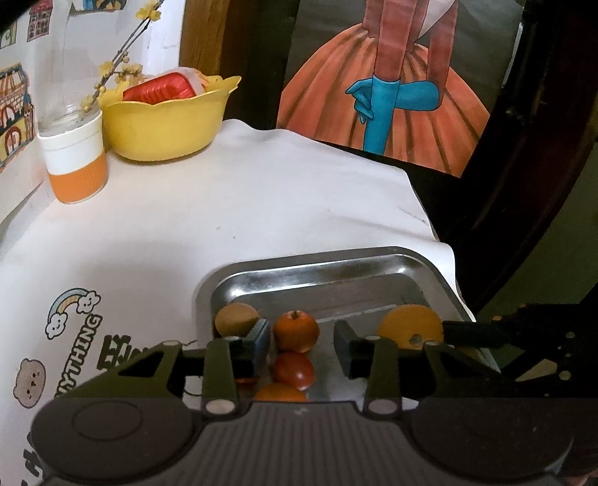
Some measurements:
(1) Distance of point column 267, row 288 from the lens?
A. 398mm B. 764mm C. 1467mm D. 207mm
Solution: D.
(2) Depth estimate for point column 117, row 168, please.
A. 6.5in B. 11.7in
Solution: B.
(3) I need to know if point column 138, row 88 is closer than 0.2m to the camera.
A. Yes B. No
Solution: B.
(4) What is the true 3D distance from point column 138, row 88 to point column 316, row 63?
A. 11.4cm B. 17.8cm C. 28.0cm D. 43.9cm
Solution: D.
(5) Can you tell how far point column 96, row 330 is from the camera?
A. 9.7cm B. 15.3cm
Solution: B.
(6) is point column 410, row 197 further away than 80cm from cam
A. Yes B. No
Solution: B.
